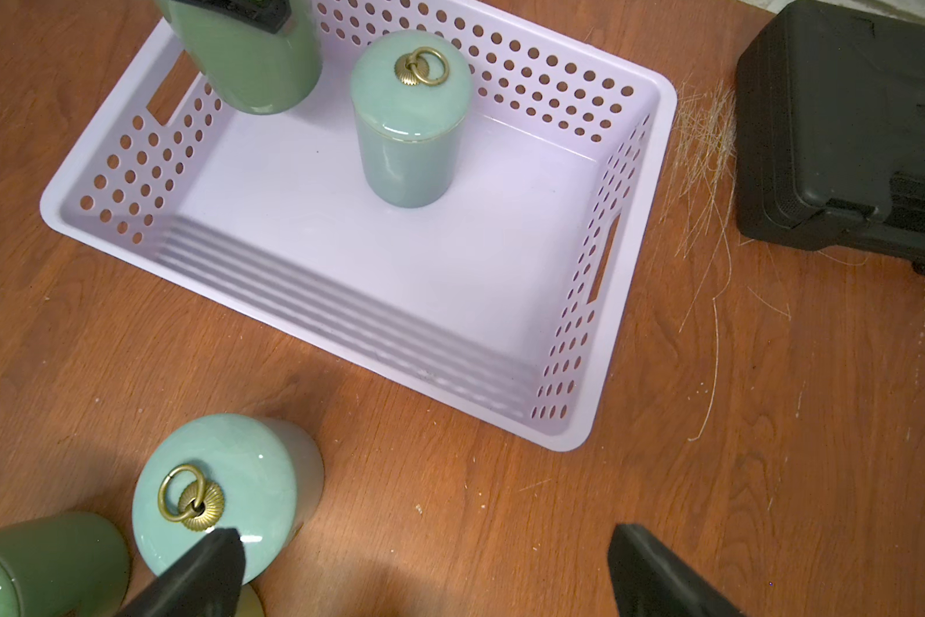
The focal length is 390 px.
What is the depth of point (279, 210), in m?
0.317
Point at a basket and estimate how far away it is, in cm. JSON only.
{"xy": [468, 294], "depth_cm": 31.2}
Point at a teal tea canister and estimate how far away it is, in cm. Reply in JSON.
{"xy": [410, 81], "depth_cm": 24.1}
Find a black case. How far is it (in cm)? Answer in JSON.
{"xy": [871, 98], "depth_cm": 30.6}
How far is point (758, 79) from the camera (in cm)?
34.2
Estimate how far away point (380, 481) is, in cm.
28.0
